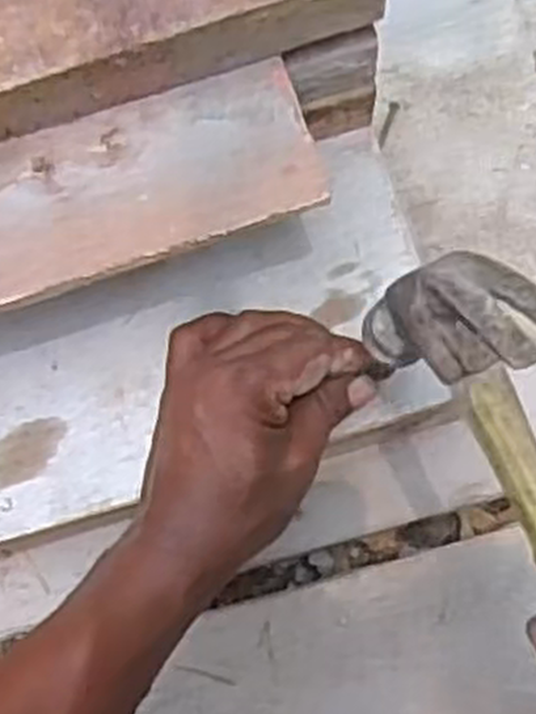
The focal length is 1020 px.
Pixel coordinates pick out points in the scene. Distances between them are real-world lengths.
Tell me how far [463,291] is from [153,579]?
16.3 centimetres

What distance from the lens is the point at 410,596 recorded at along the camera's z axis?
1.716 feet

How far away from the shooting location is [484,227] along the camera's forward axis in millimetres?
562

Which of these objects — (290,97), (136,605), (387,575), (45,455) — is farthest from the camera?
(387,575)

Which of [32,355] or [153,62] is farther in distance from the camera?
[32,355]

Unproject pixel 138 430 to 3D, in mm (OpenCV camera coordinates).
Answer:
(-62, 35, 480)

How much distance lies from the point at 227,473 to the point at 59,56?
0.173 meters

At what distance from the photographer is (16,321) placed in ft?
1.620

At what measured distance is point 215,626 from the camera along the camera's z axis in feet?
1.729

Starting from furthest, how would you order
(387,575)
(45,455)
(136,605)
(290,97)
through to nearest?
(387,575), (45,455), (290,97), (136,605)

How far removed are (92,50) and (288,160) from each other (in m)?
0.087

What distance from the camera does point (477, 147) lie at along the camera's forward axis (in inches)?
22.56

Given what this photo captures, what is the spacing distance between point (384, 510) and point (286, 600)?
7.0 centimetres

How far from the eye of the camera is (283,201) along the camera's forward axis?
1.355 ft

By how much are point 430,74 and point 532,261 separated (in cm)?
12.1

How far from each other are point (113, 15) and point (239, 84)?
0.060 m

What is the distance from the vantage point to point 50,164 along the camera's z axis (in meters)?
0.418

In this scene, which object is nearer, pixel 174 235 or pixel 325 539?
pixel 174 235

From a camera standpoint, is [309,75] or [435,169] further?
[435,169]

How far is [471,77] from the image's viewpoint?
0.581m

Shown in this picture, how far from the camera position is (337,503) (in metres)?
0.539

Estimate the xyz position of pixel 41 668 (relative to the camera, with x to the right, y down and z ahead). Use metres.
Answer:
(-0.081, 0.111, 0.354)

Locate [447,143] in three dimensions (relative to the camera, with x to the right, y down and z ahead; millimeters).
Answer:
(98, -117, 574)
